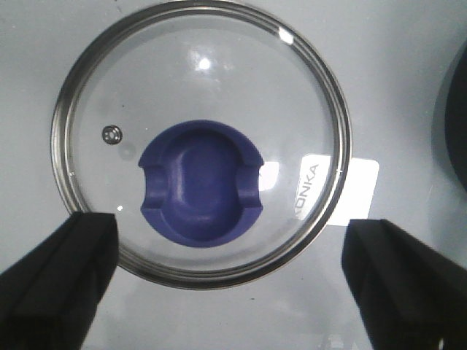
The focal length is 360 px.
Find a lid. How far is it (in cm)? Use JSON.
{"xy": [201, 125], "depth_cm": 15.8}
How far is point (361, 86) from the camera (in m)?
0.21
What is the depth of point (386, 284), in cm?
7.9
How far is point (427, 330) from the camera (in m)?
0.07
